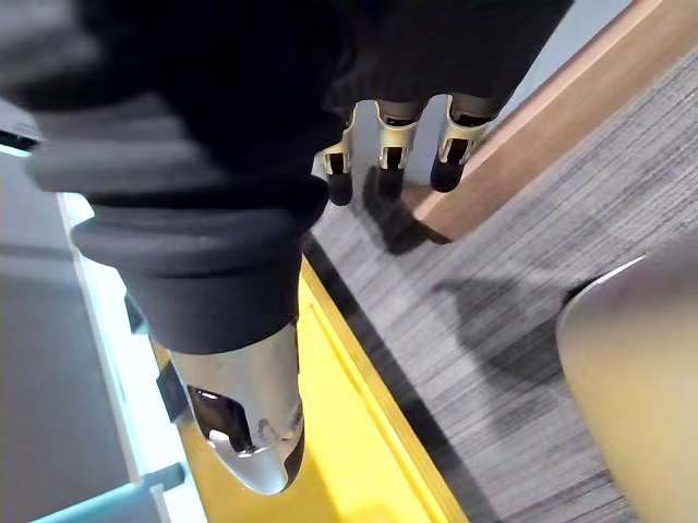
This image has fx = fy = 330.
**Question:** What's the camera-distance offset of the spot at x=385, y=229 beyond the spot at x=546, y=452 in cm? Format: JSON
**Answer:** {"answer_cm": 18.2}

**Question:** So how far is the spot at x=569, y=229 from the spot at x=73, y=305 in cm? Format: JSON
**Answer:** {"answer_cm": 124.7}

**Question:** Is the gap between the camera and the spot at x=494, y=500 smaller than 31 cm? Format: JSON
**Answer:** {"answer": false}

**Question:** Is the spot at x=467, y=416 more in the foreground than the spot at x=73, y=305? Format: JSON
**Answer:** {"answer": true}

